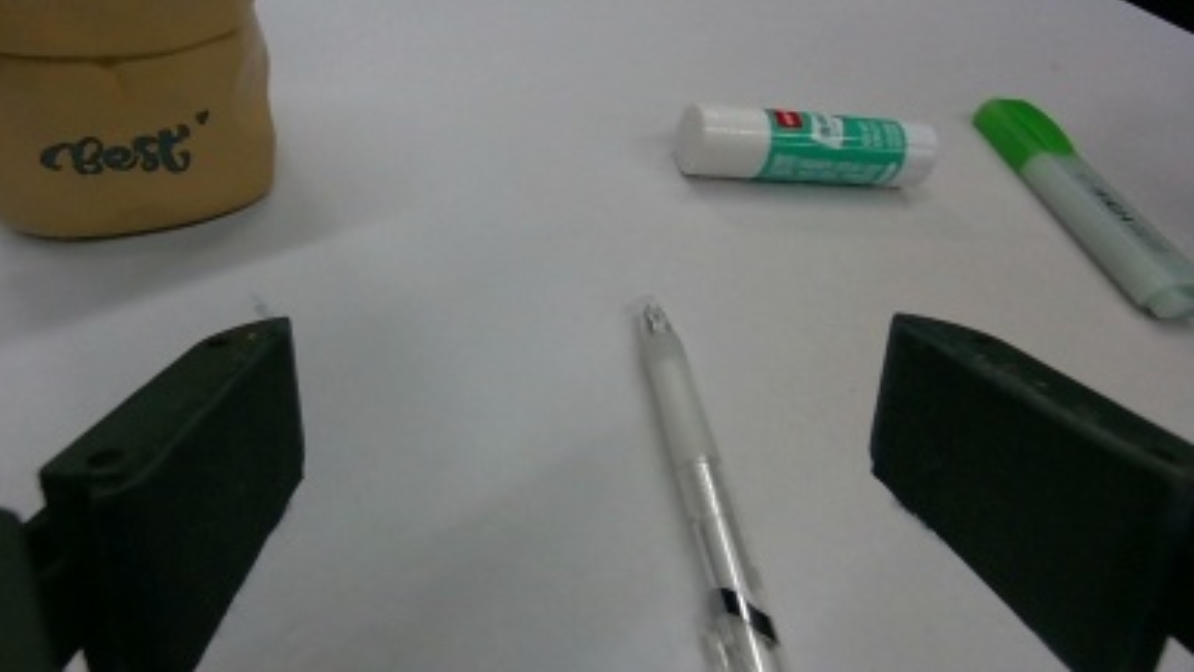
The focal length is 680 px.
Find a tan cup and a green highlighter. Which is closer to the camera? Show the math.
Tan cup: at (101, 73), depth ≈ 15.2 cm
Green highlighter: at (1089, 206), depth ≈ 26.4 cm
Comparison: 15.2 < 26.4
Answer: tan cup
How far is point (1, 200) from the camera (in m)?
0.17
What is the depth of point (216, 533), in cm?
7.2
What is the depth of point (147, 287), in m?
0.18
